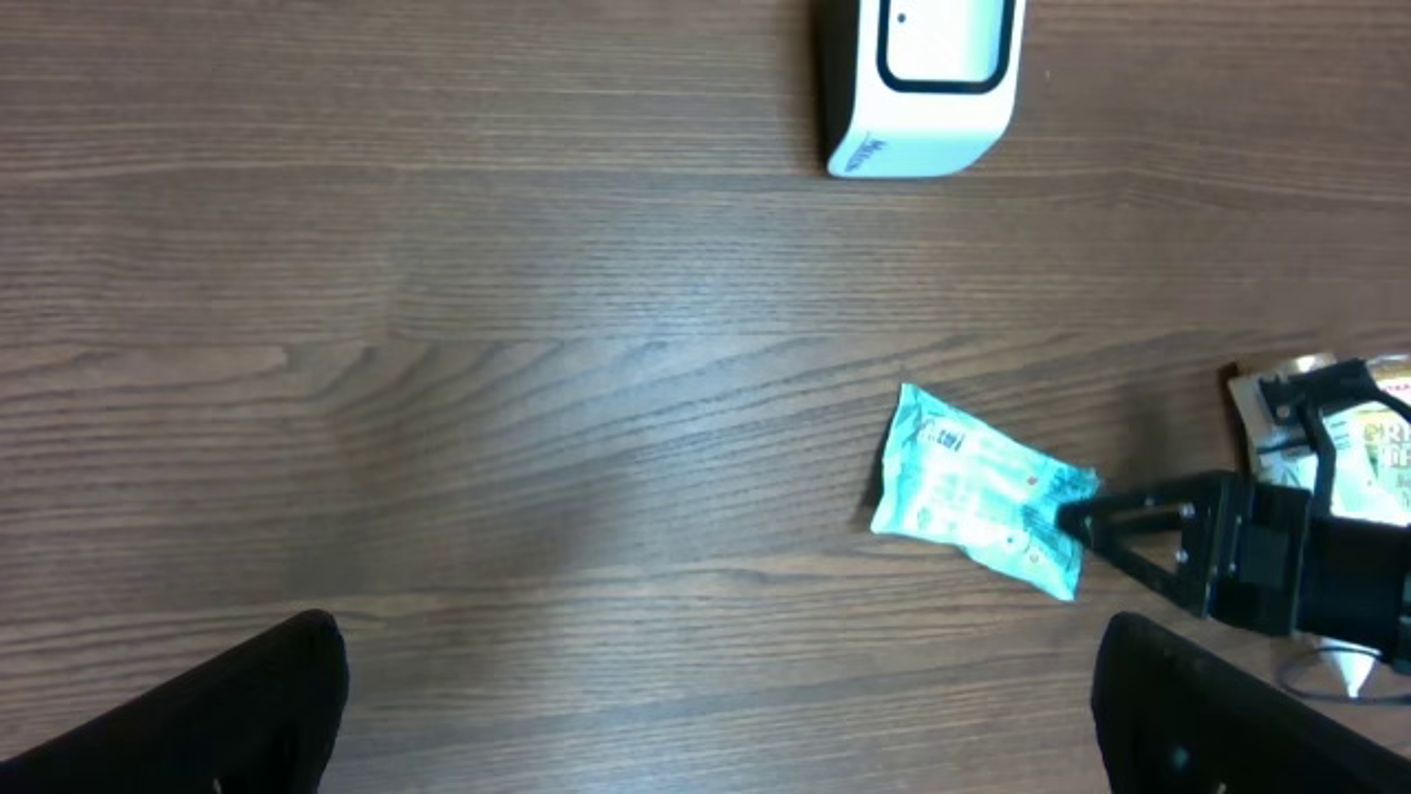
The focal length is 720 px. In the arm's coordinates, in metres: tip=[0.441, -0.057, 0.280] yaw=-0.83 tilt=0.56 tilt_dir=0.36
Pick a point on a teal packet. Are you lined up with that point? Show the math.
Teal packet: at (977, 488)
Going straight down, the gripper lands at: (582, 494)
Error right in the image ~ 0.224 m
Error up in the image ~ 0.003 m
Image right, in the arm's axes = (cos(yaw), sin(yaw)) = (cos(-0.83), sin(-0.83)) = (0.675, -0.738)
Image up, in the arm's axes = (-sin(yaw), cos(yaw)) = (0.738, 0.675)
Move = error right * image right + error up * image up = 0.224 * (0.675, -0.738) + 0.003 * (0.738, 0.675) = (0.153, -0.163) m
Target = tip + move = (0.441, -0.057) + (0.153, -0.163) = (0.594, -0.220) m
Length of the move = sqrt(0.153**2 + (-0.163)**2) = 0.224 m
Lined up (within 0.02 m)? 0.224 >= 0.02, so no
